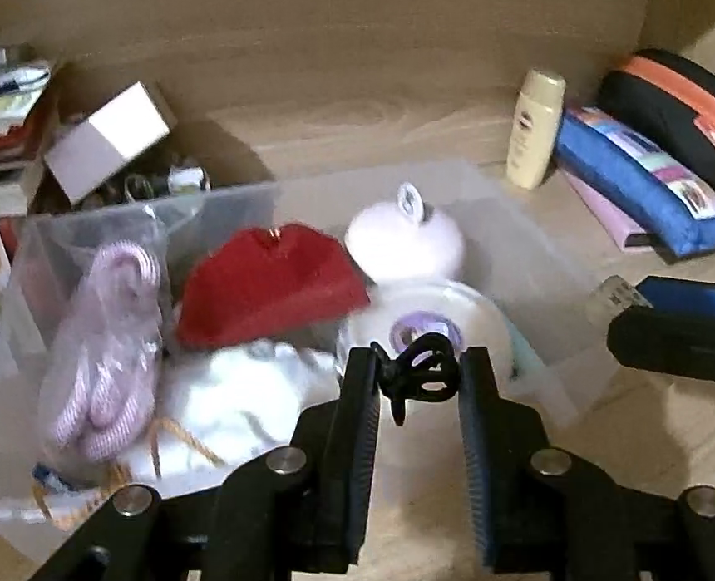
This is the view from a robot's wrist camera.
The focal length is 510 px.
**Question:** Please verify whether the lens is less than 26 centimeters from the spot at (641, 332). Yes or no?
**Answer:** Yes

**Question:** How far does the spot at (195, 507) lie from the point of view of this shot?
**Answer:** Roughly 7.9 centimeters

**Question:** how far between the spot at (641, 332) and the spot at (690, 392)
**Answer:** Roughly 17.6 centimeters

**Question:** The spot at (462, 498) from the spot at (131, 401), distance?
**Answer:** Roughly 14.5 centimeters

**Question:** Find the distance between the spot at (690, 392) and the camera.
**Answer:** Roughly 25.4 centimeters

